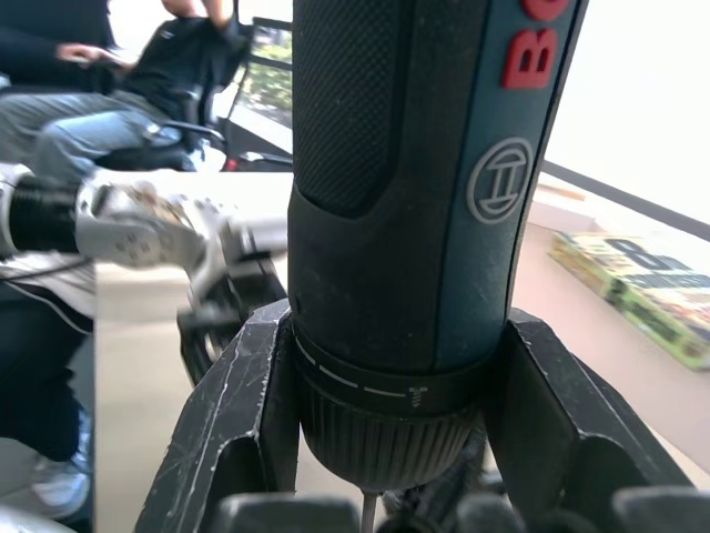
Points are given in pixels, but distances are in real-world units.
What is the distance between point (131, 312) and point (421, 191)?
14.37 inches

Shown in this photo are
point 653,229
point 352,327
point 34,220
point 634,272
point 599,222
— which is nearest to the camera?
point 352,327

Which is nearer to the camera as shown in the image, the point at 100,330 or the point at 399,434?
the point at 399,434

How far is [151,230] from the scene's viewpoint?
308mm

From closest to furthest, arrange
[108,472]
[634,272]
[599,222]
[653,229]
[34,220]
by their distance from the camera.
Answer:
[108,472], [34,220], [634,272], [599,222], [653,229]

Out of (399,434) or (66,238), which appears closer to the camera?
(399,434)

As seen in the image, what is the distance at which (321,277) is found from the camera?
0.065 metres

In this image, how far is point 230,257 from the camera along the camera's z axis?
0.288 m

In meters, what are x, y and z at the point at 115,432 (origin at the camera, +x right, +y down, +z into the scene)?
(-0.145, 0.101, 0.267)

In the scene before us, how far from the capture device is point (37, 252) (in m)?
0.313

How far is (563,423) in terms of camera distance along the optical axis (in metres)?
0.059

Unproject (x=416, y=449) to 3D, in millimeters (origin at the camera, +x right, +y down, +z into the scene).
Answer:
(11, 32, 77)

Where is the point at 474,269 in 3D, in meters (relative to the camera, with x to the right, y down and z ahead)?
(0.017, 0.000, 0.061)

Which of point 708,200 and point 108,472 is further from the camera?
point 708,200

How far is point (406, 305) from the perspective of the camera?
2.42 inches

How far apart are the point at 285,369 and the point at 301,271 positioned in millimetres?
17

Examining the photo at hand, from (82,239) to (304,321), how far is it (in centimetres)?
29.7

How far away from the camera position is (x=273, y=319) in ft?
0.264

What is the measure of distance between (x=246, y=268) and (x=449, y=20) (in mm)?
250

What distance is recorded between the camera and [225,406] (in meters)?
0.061

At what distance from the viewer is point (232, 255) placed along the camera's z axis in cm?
28.9

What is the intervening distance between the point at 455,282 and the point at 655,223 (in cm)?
100.7

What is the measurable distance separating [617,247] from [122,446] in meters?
0.630
